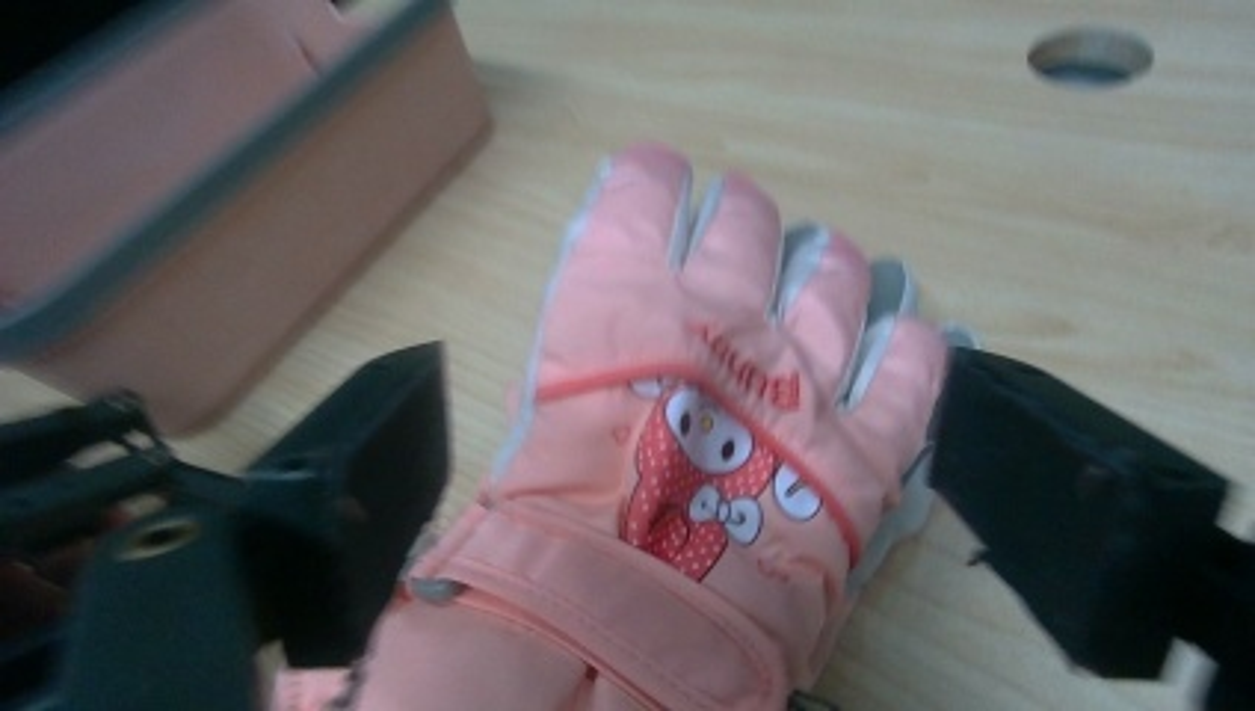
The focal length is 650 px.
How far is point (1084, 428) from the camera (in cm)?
7.0
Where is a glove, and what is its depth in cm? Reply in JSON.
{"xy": [628, 585], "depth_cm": 11.9}
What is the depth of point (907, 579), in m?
0.187
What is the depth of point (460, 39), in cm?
33.0
